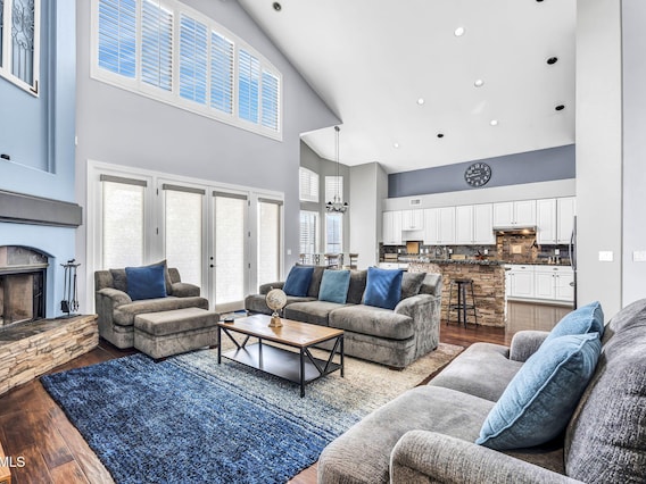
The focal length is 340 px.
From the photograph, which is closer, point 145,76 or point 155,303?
point 155,303

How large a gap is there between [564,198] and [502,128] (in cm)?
193

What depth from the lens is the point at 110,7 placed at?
175 inches

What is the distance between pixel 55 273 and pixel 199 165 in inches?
107

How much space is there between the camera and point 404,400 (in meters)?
1.59

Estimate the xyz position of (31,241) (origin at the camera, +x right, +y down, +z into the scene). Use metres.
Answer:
(-2.76, -0.01, 3.10)

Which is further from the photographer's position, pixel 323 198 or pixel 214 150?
pixel 323 198

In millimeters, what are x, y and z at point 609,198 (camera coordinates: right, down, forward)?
(2846, -437, 3558)

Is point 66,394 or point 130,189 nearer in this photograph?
point 66,394

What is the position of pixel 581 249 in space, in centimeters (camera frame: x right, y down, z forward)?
(272, 8, 375)

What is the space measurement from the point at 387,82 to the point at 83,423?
6714 millimetres

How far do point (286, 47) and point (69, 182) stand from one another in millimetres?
4892

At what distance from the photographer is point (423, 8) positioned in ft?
16.7

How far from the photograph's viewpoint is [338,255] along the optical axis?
9170 millimetres

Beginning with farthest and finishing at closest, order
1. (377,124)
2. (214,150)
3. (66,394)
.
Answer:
(377,124) → (214,150) → (66,394)

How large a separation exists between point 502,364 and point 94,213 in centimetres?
468

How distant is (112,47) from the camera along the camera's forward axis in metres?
4.47

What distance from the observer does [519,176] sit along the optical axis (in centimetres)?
822

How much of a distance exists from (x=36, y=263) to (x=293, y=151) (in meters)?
5.13

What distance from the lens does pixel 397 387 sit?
2.84 meters

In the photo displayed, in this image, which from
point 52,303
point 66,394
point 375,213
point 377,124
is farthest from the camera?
point 375,213

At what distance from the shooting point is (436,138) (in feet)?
26.3

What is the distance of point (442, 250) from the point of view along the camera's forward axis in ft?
30.0
